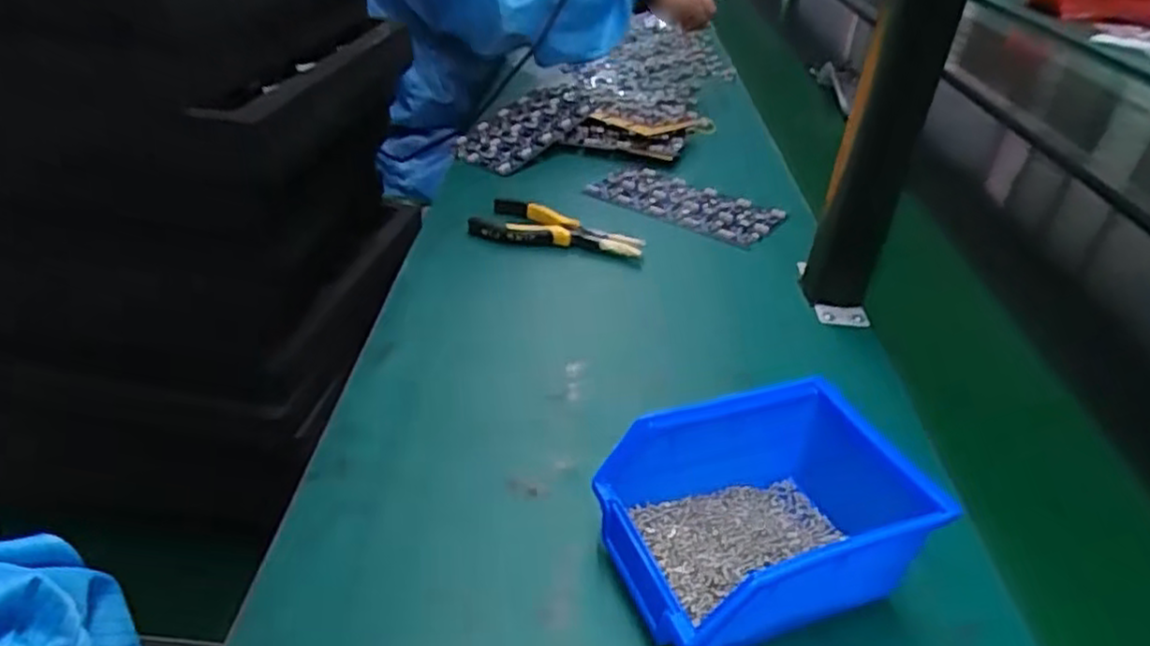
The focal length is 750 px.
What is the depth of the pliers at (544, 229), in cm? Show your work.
Opposite edges: (469, 218), (641, 241)
Actual span parallel to the image plane ≈ 16.3 cm
Span in the image = √((641 - 469)² + (241 - 218)²) = 174 px
Depth = focal length · actual span / span in the image = 750 · 16.3 / 174 = 70.3 cm
